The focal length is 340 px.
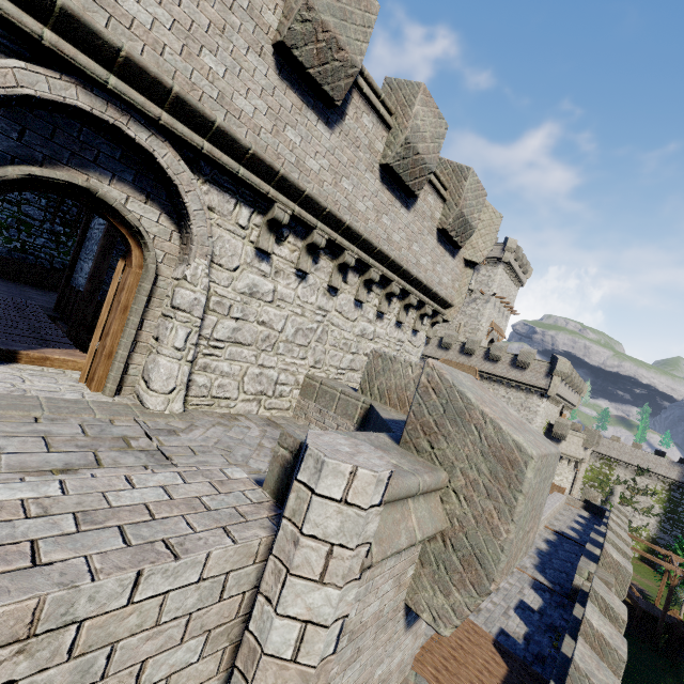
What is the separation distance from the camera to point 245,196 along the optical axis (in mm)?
5867

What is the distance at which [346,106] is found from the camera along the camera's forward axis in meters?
6.52

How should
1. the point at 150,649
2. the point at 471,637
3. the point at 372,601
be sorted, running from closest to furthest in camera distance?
1. the point at 150,649
2. the point at 372,601
3. the point at 471,637

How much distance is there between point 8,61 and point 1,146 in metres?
0.93

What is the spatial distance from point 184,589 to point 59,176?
197 inches

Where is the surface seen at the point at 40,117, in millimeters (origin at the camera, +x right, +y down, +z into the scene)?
(-3686, -2747, 4176)

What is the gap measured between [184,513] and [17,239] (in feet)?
71.3

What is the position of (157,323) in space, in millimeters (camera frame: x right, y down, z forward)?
(-3030, -307, 5621)

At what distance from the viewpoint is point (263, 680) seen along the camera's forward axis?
201 centimetres

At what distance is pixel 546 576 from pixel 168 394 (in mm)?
21090

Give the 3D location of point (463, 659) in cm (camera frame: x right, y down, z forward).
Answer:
(367, 962, 1034)

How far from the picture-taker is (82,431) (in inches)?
158

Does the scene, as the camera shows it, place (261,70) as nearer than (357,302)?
Yes

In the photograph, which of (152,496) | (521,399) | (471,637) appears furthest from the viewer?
(521,399)

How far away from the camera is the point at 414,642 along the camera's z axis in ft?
12.5

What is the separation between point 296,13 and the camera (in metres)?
4.98

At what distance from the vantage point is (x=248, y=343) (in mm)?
6566

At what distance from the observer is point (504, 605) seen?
13.9m

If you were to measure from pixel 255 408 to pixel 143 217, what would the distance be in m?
3.95

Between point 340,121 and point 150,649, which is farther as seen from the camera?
point 340,121

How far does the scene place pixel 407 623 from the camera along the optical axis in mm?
3477

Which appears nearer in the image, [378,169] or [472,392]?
[472,392]

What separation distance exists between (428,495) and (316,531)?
142cm
